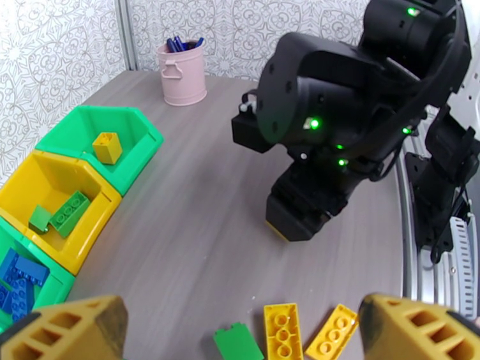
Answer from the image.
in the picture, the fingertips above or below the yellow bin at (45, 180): Below
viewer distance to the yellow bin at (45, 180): 0.34 m
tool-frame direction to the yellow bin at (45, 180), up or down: Down
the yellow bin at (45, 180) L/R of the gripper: Left
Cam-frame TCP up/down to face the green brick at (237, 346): Down
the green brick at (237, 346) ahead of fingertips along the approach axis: 0.05 m
